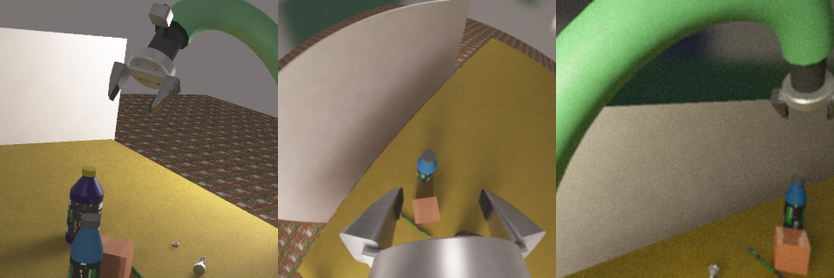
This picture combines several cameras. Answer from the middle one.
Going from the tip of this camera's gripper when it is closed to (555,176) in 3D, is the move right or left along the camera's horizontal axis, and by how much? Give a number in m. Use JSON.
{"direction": "right", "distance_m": 0.574}

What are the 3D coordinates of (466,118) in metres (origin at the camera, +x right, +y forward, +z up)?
(0.197, 0.575, 0.083)

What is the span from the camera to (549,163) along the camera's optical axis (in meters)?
0.469

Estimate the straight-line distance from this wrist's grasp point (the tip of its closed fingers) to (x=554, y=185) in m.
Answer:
0.642

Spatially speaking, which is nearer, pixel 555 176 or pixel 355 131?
pixel 555 176

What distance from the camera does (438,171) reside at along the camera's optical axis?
473mm

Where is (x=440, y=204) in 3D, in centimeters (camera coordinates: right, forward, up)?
(6.8, 42.2, -19.9)

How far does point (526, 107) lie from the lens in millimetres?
621

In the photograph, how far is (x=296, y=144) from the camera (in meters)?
0.461

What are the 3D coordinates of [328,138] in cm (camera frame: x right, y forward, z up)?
(-41.1, 61.9, 0.1)

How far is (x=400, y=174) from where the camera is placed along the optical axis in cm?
46.9

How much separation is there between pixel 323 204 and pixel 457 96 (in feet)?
3.278

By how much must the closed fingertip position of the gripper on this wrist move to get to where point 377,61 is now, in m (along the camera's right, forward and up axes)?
(-0.213, 0.493, 0.409)

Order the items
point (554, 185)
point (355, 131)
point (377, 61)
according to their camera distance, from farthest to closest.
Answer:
point (355, 131)
point (377, 61)
point (554, 185)

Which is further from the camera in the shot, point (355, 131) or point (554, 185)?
point (355, 131)

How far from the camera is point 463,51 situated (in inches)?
78.26

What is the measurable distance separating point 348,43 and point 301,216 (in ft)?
2.988

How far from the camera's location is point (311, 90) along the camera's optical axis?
0.425m

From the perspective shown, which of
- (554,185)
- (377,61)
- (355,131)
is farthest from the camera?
(355,131)

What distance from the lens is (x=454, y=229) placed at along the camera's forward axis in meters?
0.383

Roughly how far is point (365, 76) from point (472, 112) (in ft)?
1.641

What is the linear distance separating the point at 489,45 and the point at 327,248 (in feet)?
5.013

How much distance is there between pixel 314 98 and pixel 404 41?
1.743ft

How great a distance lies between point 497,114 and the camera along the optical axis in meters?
0.590

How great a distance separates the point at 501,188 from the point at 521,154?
0.176 m

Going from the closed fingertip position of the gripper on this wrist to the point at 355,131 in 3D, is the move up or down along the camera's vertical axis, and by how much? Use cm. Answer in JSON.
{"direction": "up", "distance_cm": 9.0}
